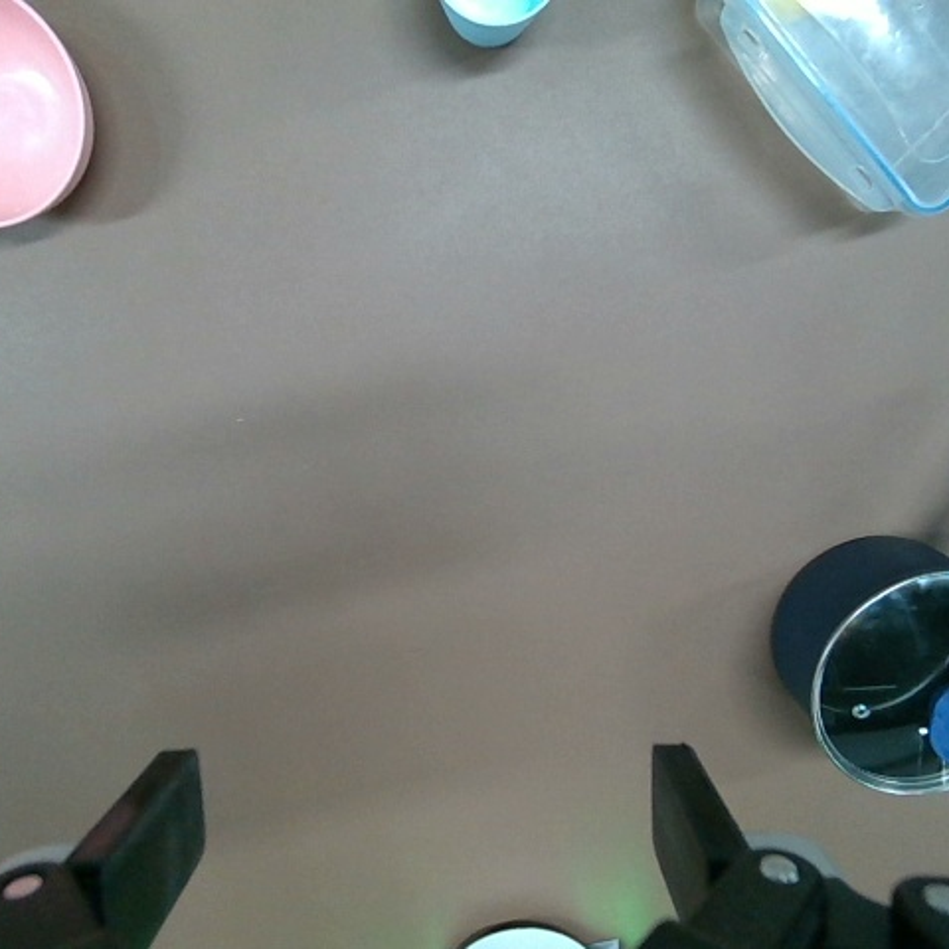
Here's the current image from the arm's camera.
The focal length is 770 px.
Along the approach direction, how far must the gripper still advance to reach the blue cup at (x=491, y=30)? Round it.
Approximately 0.31m.
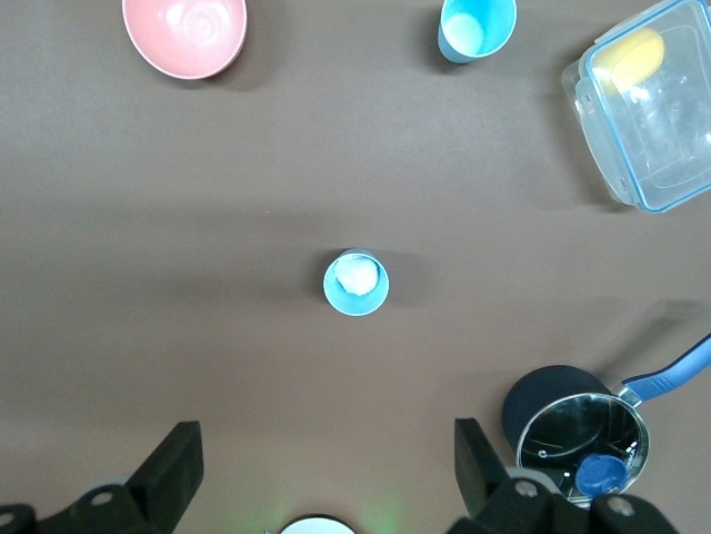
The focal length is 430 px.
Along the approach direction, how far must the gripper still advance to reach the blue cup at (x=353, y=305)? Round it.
Approximately 0.38m.
